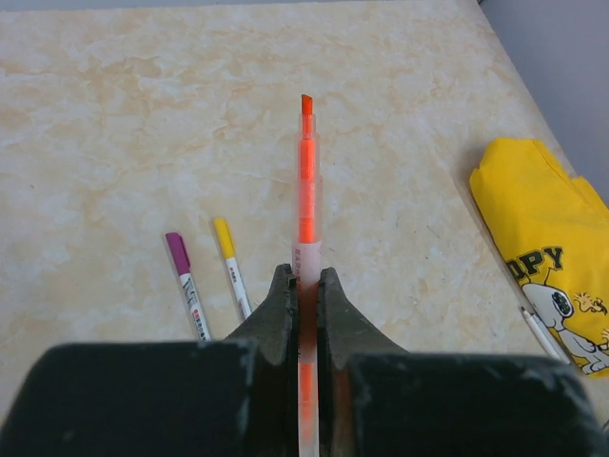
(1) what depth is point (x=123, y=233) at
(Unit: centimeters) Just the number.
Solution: 34.2
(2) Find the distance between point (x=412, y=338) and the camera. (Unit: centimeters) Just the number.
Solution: 42.6
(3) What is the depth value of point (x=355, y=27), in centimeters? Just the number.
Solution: 55.3
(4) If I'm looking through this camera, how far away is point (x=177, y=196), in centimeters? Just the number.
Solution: 37.2
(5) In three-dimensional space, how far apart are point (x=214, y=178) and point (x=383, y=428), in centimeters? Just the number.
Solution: 38.5
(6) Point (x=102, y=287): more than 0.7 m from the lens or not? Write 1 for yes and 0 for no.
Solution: 0
